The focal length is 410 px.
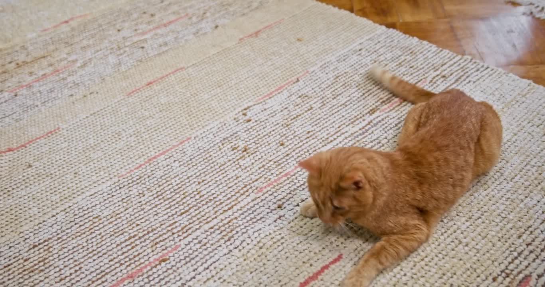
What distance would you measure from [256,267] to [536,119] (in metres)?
0.83

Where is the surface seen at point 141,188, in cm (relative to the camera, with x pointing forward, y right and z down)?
(100, -32, 11)

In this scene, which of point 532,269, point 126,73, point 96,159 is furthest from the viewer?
point 126,73

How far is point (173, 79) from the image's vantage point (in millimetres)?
1296

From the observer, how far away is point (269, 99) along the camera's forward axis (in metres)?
1.21

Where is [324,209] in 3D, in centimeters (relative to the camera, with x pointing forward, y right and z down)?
(78, 10, 12)

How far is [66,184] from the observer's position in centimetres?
102

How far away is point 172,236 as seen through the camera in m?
0.90

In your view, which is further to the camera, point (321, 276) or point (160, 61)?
point (160, 61)

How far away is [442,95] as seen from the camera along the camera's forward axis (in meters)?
0.98

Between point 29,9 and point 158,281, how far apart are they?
131 cm

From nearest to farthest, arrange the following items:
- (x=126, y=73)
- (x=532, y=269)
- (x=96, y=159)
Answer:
(x=532, y=269)
(x=96, y=159)
(x=126, y=73)

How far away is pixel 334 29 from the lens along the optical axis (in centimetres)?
143

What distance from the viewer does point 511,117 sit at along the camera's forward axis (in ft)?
3.57

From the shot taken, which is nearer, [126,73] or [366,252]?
[366,252]

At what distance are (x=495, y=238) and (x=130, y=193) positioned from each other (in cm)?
82

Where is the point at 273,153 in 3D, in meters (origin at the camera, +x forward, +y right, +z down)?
(1.06, 0.00, 0.03)

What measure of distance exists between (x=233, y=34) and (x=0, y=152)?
0.80 m

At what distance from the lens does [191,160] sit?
1059 millimetres

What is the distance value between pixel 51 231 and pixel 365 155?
714 millimetres

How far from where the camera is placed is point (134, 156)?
1.08m

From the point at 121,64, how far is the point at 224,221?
74 centimetres

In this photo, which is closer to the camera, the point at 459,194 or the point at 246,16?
the point at 459,194
